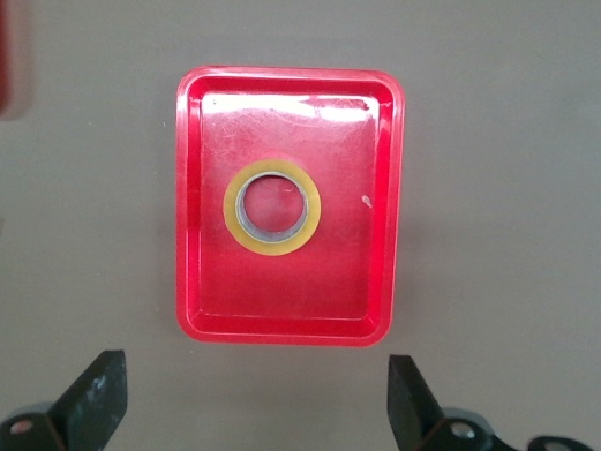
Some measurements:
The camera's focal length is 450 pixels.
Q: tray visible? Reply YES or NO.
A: YES
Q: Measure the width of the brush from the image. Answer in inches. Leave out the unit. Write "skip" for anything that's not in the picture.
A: skip
